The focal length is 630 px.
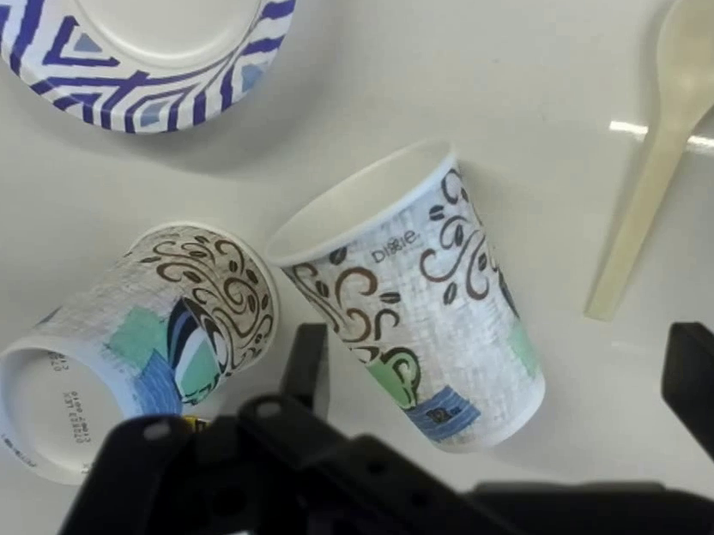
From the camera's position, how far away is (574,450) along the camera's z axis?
0.312 metres

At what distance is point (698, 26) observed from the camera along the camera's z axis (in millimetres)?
232

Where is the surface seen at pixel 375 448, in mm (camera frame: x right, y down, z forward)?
(3, 28, 97)

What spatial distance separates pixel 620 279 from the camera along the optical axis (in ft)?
0.903

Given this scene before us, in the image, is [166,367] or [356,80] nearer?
[166,367]

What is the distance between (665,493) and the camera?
9.4 centimetres

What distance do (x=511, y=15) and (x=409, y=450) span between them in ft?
0.723

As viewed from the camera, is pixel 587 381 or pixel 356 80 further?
pixel 587 381

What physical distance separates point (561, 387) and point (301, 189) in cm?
15.8

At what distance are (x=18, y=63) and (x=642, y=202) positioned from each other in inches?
10.62

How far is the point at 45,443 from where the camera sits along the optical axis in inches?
9.82

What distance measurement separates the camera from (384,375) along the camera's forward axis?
253 millimetres

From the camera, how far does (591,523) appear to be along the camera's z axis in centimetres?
8.8

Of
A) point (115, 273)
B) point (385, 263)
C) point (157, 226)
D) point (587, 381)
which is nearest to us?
point (385, 263)

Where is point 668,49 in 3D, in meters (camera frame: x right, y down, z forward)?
(0.120, -0.084, 0.238)

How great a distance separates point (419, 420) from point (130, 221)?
179 mm

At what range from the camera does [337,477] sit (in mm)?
90
